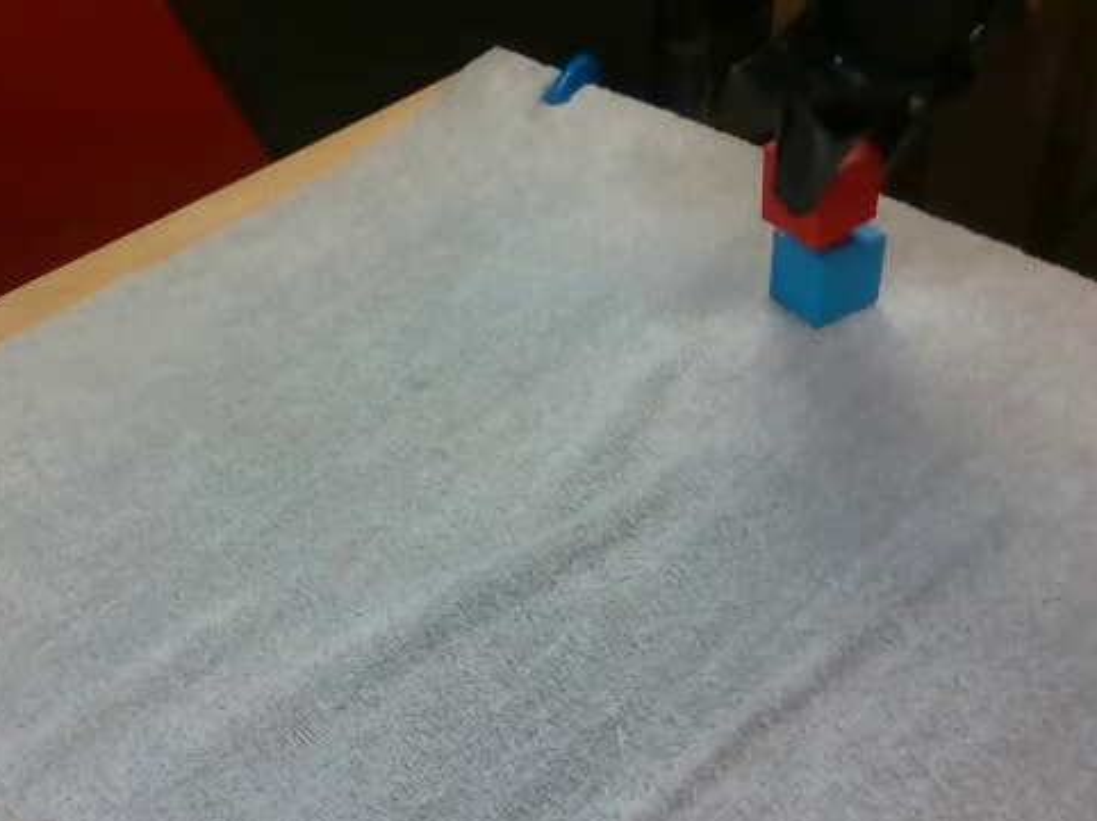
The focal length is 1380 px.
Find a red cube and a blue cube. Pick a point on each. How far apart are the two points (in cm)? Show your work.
Red cube: at (847, 205), depth ≈ 65.6 cm
Blue cube: at (822, 285), depth ≈ 68.0 cm
Offset across the image ≈ 3.3 cm
Depth offset = 68.0 − 65.6 = 2.4 cm
Straight-line distance = √(offset across the image² + depth offset²) = √(3.3² + 2.4²) = 4.1 cm
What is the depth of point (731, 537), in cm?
59.2
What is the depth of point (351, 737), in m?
0.53
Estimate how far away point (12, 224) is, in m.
1.06
